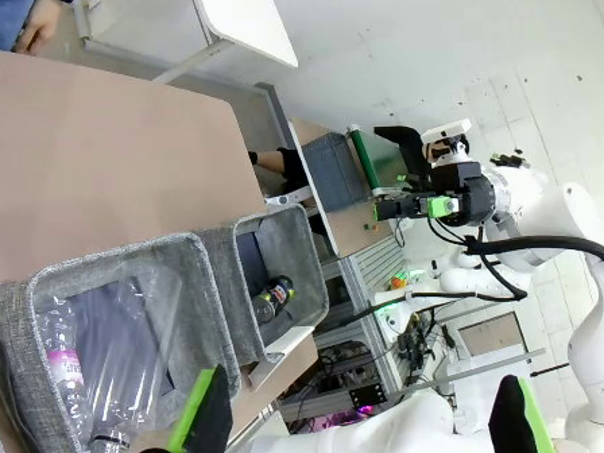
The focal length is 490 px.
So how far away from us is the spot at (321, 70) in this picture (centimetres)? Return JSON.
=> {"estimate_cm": 352.2}
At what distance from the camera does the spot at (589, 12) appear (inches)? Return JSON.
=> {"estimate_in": 105.5}
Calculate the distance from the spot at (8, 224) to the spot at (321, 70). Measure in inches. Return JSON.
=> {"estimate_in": 129.5}
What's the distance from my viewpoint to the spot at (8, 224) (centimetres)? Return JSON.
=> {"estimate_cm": 47.8}
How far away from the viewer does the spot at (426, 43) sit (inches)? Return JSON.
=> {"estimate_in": 125.1}
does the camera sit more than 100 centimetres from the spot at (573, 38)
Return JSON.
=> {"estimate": true}
